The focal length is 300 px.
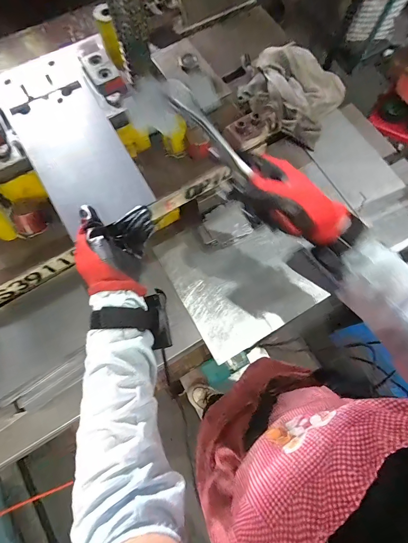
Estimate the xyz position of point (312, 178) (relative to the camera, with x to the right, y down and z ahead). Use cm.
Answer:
(24.5, -20.9, 66.6)

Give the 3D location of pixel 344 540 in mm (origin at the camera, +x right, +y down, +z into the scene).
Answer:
(82, 156, 172)

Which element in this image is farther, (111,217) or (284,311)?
(284,311)

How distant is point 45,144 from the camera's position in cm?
40.9

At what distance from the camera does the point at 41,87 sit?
44.1 cm

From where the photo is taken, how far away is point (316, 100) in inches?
26.56

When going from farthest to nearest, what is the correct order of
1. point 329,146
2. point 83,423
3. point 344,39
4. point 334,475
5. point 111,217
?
point 344,39 > point 329,146 > point 111,217 > point 83,423 > point 334,475

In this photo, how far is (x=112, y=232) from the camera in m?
0.392

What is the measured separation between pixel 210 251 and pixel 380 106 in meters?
0.921

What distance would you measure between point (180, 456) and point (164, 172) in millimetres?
1156

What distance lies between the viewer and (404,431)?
201 millimetres

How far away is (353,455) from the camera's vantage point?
0.671 feet

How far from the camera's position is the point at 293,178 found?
346mm

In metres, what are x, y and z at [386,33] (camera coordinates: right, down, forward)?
(1.186, -1.551, 1.926)

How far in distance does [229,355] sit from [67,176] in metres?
0.388

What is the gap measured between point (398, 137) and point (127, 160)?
1.054 m

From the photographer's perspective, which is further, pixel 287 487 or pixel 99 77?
pixel 99 77

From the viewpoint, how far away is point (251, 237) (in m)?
0.594

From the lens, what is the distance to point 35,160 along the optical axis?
0.401m

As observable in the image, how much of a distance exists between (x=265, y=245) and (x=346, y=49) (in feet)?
7.113

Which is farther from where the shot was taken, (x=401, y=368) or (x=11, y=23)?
(x=11, y=23)

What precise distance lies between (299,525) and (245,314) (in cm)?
37.6

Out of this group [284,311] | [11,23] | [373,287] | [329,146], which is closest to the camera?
[373,287]
